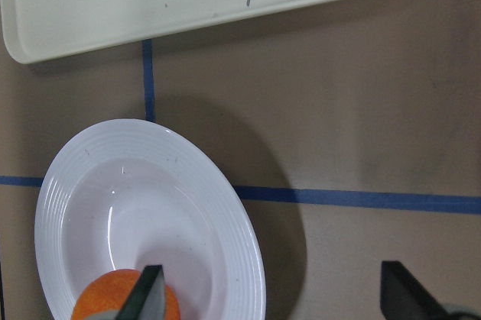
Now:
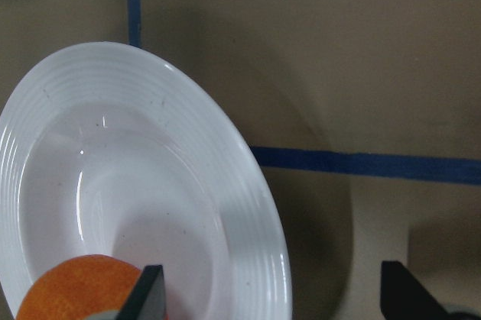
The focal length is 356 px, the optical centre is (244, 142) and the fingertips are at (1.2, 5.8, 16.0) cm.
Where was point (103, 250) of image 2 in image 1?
[128, 266]
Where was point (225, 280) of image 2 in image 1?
[221, 280]
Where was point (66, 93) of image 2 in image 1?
[102, 152]
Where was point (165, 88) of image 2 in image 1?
[177, 151]
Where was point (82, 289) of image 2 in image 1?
[121, 292]
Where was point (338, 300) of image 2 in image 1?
[299, 290]
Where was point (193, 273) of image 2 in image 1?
[198, 278]
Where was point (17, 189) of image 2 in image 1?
[60, 221]
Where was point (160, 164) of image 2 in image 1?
[172, 200]
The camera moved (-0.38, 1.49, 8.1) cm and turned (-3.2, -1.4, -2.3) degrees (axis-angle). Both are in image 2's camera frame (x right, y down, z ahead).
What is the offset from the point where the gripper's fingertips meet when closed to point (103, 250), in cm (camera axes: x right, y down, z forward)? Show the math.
Same point in image 1: (128, 266)
Lens distortion: small
Corrected for the turn = (128, 266) rotated by (3.2, 1.4, 2.3) degrees = (135, 239)
Parallax in x = 135 - 103 = 32 px
Pixels from centre = 135 - 244 = -109 px
Depth = (focal length · move right - pixels from centre · move ahead) / parallax = (356 · (-0.38) - (-109) · 8.1) / 32 = (-135.28 - (-882.9)) / 32 = 747.62 / 32 = 23.4 cm
Right of the camera = (x - centre x) · depth / focal length = (103 - 244) · 23.4 / 356 = -9.3 cm
Down from the camera = (y - centre y) · depth / focal length = (250 - 142) · 23.4 / 356 = 7.1 cm
Offset = (right, down, depth) - fingertips = (-9.3, 7.1, 23.4) - (1.2, 5.8, 16.0) = (-10.5, 1.3, 7.4) cm
Between the fingers? no
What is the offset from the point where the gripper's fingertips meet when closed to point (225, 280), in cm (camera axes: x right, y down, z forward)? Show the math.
Same point in image 1: (221, 280)
Lens distortion: small
Corrected for the turn = (221, 280) rotated by (3.2, 1.4, 2.3) degrees = (225, 257)
Parallax in y = 257 - 280 = -23 px
Pixels from centre = 257 - 142 = 115 px
Depth = (focal length · move down - pixels from centre · move ahead) / parallax = (356 · 1.49 - 115 · 8.1) / (-23) = (530.44 - 931.5) / (-23) = -401.06 / (-23) = 17.4 cm
Right of the camera = (x - centre x) · depth / focal length = (225 - 244) · 17.4 / 356 = -0.9 cm
Down from the camera = (y - centre y) · depth / focal length = (280 - 142) · 17.4 / 356 = 6.7 cm
Offset = (right, down, depth) - fingertips = (-0.9, 6.7, 17.4) - (1.2, 5.8, 16.0) = (-2.1, 0.9, 1.4) cm
Between the fingers? maybe
